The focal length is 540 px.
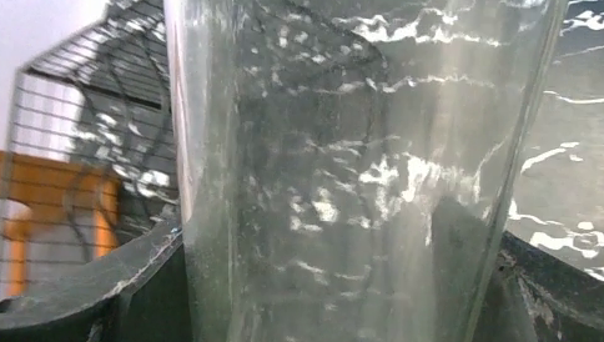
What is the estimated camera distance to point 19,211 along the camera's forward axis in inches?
21.94

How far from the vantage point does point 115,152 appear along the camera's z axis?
0.568 m

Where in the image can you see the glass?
(357, 149)

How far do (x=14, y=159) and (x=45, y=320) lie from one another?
17.74 inches

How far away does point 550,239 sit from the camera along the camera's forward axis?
0.901 feet

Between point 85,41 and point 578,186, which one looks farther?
point 85,41

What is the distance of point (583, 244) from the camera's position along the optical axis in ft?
0.866

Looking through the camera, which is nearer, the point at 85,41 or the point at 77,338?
the point at 77,338

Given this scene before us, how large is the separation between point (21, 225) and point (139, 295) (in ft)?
1.826

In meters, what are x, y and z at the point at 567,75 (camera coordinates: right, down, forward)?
(0.145, -0.052, 0.282)

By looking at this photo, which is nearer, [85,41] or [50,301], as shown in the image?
[50,301]

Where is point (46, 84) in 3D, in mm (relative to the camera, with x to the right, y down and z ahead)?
(-291, -100, 633)

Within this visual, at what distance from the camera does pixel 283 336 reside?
91 mm

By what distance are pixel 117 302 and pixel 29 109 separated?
61.7 cm

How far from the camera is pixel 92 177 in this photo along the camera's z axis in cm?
52.2

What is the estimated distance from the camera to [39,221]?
584mm

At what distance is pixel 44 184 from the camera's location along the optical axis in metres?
0.510

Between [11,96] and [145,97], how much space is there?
0.173 metres
